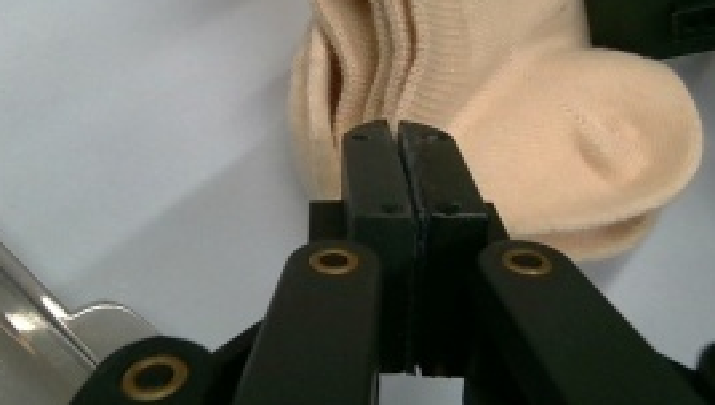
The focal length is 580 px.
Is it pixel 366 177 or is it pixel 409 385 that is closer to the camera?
pixel 366 177

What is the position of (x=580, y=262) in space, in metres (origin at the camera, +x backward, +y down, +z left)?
(-0.126, 0.013, -0.047)

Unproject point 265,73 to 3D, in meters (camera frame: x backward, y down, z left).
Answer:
(-0.135, -0.031, 0.022)

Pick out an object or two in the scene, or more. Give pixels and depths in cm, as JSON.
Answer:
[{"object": "sock", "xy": [516, 94], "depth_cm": 12.4}]

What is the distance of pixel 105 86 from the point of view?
12.3 cm

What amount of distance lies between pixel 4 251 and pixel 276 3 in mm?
84

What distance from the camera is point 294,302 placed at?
0.214ft

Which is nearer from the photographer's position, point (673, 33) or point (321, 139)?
point (321, 139)

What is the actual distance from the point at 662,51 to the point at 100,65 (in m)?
0.131

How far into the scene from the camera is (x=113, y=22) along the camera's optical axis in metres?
0.130

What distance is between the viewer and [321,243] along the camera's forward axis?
7.5 centimetres

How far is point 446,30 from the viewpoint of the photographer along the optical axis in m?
0.111

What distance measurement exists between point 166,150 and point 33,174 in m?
0.026

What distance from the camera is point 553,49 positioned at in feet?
0.438

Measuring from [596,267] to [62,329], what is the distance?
0.110 m

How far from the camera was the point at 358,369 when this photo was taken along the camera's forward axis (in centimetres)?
5.6

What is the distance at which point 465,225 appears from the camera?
78mm

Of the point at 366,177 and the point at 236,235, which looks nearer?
the point at 366,177
